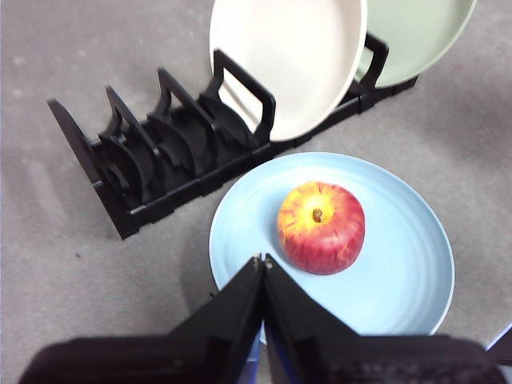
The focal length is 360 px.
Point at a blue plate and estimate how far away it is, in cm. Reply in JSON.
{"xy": [395, 291], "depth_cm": 29.8}
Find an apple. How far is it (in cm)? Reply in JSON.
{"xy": [321, 218], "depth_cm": 28.1}
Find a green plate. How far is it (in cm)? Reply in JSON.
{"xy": [420, 30], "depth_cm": 40.4}
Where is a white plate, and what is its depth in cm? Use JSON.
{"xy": [299, 46], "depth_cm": 35.9}
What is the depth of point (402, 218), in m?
0.336
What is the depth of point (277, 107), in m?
0.382
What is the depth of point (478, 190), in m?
0.372
